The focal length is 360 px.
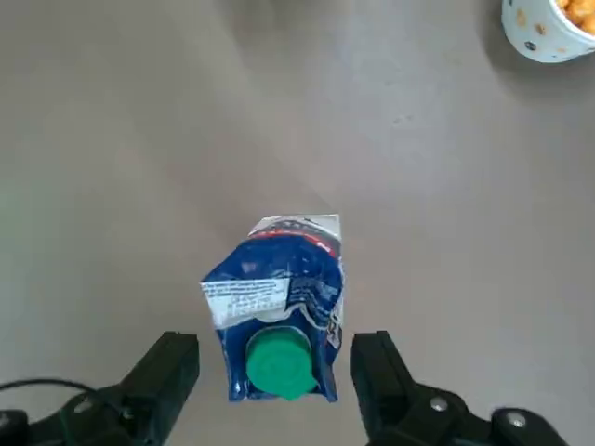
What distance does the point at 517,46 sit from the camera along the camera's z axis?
0.315 meters

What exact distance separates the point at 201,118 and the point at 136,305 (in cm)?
19.8

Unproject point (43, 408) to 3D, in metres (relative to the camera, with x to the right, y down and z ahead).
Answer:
(-0.277, 0.195, 0.384)

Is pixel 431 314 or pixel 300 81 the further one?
pixel 431 314

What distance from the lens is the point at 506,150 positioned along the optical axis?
0.330 meters

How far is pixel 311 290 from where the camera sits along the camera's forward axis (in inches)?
6.35

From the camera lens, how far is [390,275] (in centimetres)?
34.9

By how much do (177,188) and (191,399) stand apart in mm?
221

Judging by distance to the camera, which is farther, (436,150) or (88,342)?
(88,342)

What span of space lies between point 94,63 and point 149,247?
0.181 m

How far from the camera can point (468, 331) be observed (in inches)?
13.90

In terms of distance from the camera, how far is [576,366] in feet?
1.157

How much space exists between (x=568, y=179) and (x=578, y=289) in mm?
107

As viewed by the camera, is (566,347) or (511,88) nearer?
(511,88)

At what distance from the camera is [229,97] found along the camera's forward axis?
335 millimetres

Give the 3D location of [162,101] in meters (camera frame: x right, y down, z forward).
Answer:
(-0.130, -0.118, 0.338)

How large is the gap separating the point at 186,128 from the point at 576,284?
0.403 meters

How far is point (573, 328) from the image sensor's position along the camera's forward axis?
348mm

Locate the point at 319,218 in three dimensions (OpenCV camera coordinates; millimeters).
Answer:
(17, -7, 317)

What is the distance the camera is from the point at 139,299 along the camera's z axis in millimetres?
364

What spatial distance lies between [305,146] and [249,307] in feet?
0.700
